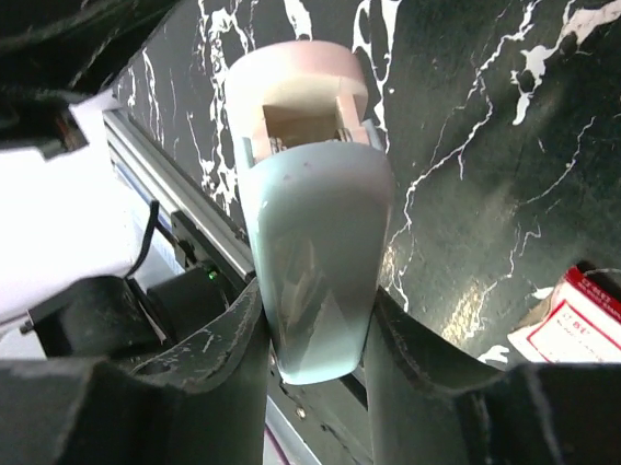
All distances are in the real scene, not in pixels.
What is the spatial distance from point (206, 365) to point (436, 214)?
14.3 cm

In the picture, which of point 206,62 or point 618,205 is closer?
point 618,205

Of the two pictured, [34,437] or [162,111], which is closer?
[34,437]

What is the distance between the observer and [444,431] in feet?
0.172

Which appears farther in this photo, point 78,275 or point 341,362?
point 78,275

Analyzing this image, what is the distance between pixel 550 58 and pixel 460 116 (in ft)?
0.126

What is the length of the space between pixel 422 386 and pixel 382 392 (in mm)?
41

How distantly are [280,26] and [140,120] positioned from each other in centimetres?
28.0

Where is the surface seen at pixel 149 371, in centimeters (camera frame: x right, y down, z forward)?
(-2.7, 2.3, 7.2)

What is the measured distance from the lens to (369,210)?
0.078 meters

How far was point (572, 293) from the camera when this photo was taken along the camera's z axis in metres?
0.144

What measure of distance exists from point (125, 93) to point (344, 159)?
1.539ft

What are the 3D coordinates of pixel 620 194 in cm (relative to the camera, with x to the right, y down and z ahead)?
(9.9, -1.2, 13.2)

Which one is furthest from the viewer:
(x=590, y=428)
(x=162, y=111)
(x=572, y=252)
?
(x=162, y=111)

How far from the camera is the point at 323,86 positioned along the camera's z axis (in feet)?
0.275

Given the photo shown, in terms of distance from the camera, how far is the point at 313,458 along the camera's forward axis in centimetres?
38.9

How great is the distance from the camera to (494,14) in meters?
0.144

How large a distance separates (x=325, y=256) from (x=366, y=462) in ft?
0.929

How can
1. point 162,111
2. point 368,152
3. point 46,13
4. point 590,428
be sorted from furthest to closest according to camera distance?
1. point 162,111
2. point 46,13
3. point 368,152
4. point 590,428

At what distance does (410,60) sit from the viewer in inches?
6.95

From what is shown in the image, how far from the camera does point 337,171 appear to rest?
7.3cm

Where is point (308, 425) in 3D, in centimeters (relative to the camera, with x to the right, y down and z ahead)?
(-0.2, 16.7, 36.9)

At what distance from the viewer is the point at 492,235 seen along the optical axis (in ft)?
0.569
